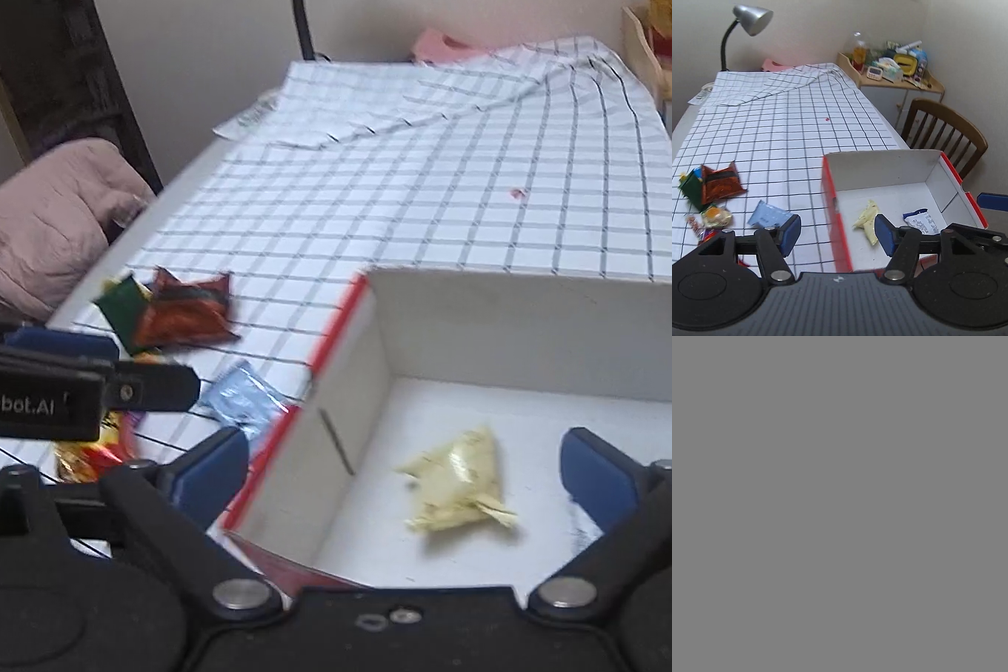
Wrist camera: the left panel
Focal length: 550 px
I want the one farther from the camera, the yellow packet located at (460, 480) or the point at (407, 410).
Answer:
the point at (407, 410)
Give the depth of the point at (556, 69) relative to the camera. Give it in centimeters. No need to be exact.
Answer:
approx. 80 centimeters
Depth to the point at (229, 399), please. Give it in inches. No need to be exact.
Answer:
approx. 18 inches
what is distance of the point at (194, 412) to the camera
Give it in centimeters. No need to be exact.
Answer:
approx. 49 centimeters
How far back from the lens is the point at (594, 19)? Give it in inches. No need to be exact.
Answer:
approx. 35 inches
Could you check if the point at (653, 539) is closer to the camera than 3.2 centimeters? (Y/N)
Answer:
N
